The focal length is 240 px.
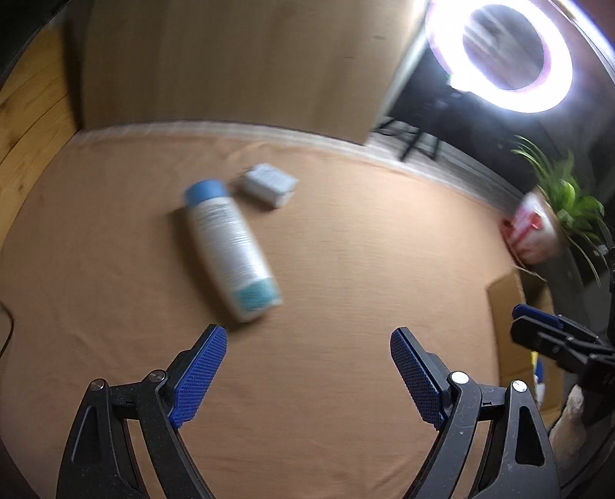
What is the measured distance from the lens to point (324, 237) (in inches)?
10.57

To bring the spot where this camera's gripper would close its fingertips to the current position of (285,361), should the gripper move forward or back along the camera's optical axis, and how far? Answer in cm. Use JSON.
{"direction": "forward", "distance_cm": 6.1}

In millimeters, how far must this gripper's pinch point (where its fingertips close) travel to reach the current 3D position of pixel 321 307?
97

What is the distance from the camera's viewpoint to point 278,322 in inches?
8.18

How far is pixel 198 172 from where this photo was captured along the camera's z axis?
26.7 centimetres

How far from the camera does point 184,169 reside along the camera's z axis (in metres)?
0.27

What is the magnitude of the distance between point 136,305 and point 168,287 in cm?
3.7

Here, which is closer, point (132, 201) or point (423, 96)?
point (132, 201)

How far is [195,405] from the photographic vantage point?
7.0 centimetres

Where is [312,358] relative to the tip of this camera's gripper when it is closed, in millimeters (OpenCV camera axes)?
(4, 52, 68)

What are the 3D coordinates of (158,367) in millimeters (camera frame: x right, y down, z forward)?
(-127, 90, 157)

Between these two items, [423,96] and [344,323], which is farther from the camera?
[423,96]

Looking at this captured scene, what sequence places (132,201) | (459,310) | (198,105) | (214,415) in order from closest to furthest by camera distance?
1. (214,415)
2. (132,201)
3. (459,310)
4. (198,105)

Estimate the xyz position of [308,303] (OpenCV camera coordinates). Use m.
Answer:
(0.000, 0.040, 0.225)

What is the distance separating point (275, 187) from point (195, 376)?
21.8 cm

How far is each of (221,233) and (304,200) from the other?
12.5 cm

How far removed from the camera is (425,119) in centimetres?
39.8

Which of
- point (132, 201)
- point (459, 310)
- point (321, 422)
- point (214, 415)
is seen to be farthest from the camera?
point (459, 310)

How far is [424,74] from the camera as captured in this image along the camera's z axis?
0.33m

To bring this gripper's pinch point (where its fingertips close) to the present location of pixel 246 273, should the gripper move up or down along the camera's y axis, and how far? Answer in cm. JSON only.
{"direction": "up", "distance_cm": 2.4}

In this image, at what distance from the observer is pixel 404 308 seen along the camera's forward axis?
0.25 metres

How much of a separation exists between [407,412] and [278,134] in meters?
0.43

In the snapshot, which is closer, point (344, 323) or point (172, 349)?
point (172, 349)

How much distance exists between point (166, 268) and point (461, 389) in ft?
0.78

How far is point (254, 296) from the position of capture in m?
0.19

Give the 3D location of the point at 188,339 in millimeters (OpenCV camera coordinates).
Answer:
(-102, 67, 178)

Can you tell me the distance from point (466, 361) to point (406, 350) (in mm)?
241
